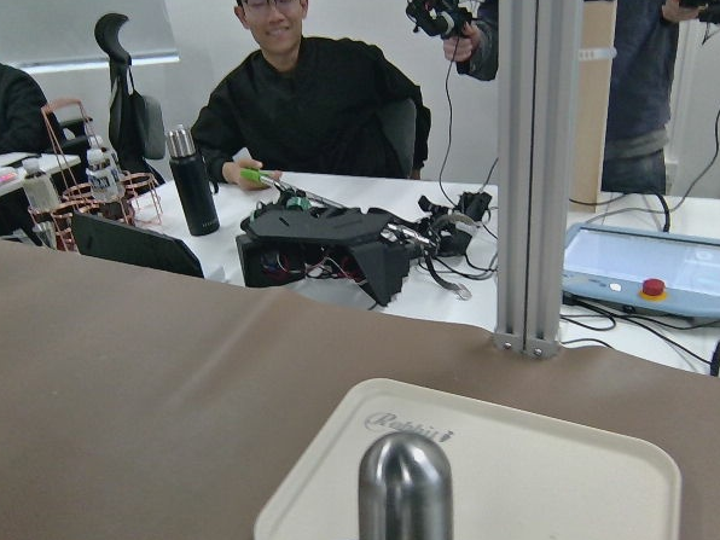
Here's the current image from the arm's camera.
Query: At what distance from the camera does the silver muddler near x=405, y=495 appear?
Result: Roughly 12.0 centimetres from the viewpoint.
Query: Would you say the point at x=599, y=317 lies more than 100 centimetres from where the camera is? Yes or no?
Result: No
Query: Is the point at x=312, y=123 farther from the camera than the point at x=58, y=218? Yes or no?
Result: Yes
Query: which is deeper the point at x=427, y=530 or the point at x=51, y=203
Result: the point at x=51, y=203
Query: Which has the larger distance to the camera, the point at x=151, y=520 or the point at x=437, y=219?
Result: I'd go with the point at x=437, y=219.
Query: Taking depth into account, what's the distance between the silver muddler near x=405, y=495 and the point at x=312, y=123?
Result: Around 161.1 centimetres.
Query: how far is the point at x=599, y=317 from the point at x=51, y=203 in real life
Result: Roughly 112.8 centimetres in a straight line.
